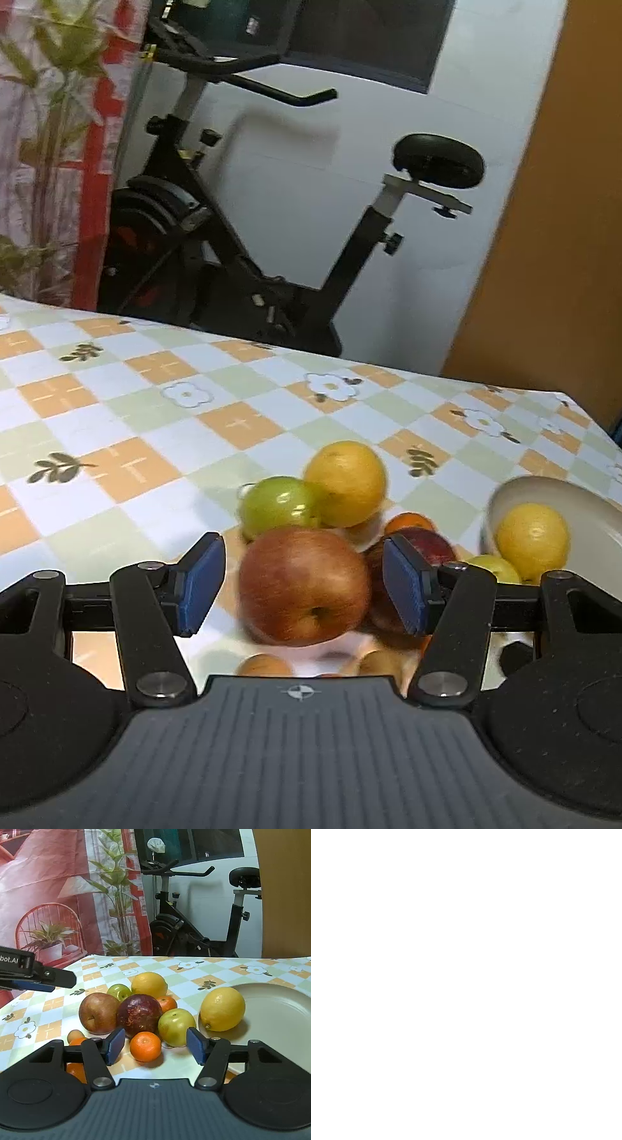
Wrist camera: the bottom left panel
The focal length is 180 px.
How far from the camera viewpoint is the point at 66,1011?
1.082ft

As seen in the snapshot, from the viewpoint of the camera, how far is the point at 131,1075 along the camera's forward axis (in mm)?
183

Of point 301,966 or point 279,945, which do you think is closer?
point 301,966

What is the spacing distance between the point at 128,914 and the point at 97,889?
28.1 centimetres

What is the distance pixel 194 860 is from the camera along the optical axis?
126.9 cm

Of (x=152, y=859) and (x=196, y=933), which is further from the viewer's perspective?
(x=152, y=859)

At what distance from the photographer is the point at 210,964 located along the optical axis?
457 millimetres

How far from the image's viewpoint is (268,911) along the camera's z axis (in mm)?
482

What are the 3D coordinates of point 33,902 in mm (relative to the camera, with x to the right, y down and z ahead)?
(-659, -445, 727)

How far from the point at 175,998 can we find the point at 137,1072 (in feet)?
0.552

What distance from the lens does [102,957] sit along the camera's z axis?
0.662 m

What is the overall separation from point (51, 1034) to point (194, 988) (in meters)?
0.283

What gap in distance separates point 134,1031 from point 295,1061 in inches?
7.91

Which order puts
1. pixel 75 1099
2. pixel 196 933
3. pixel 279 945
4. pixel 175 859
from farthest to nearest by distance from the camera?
pixel 175 859 → pixel 196 933 → pixel 279 945 → pixel 75 1099

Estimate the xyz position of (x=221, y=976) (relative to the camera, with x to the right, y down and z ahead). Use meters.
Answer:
(0.147, -0.018, 0.379)

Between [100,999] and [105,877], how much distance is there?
40.82 inches

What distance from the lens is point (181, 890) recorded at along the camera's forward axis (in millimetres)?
1394

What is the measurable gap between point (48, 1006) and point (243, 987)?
15.95 inches

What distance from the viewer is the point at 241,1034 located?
206 mm

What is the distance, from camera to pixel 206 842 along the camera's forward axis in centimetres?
110.7

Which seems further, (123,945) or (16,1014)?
(123,945)

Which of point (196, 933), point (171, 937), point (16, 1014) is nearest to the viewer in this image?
point (16, 1014)

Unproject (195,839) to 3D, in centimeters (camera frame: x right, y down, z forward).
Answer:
(35.5, -127.1, 115.8)
